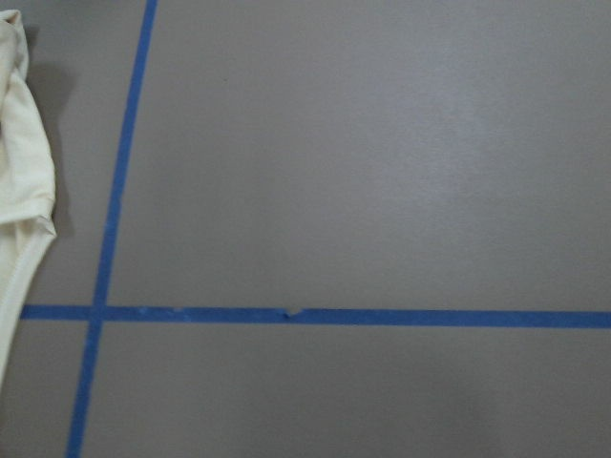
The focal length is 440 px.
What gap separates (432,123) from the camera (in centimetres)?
32.3

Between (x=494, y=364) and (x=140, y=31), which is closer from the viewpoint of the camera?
(x=494, y=364)

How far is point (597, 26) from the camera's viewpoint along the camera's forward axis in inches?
13.41

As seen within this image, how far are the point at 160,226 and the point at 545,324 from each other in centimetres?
25.9

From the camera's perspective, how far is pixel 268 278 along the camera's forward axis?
29.3 cm

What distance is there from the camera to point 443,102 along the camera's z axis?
12.93 inches

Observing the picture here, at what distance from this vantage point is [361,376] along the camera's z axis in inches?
10.52

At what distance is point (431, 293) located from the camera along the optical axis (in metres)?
0.280

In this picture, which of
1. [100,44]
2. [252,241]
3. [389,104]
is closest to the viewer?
[252,241]

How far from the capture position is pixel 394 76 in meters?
0.340

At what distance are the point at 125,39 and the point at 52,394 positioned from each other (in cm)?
28.5

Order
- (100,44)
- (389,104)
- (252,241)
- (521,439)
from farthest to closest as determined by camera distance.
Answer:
(100,44) > (389,104) > (252,241) > (521,439)

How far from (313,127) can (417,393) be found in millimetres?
196

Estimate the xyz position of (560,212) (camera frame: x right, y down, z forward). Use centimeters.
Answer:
(16.8, -1.0, 29.1)

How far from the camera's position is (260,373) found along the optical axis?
272 mm

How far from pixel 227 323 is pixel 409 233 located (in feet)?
0.437

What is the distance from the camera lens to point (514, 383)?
25.8 cm

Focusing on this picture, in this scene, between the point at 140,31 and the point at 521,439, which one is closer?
the point at 521,439

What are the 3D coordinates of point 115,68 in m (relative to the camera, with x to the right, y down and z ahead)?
(-0.159, -0.133, 0.367)

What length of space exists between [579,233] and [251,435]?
0.242m

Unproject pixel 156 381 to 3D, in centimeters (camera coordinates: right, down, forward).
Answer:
(-9.4, 9.6, 27.4)

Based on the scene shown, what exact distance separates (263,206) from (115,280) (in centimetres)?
11.2

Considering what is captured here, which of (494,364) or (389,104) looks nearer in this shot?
(494,364)
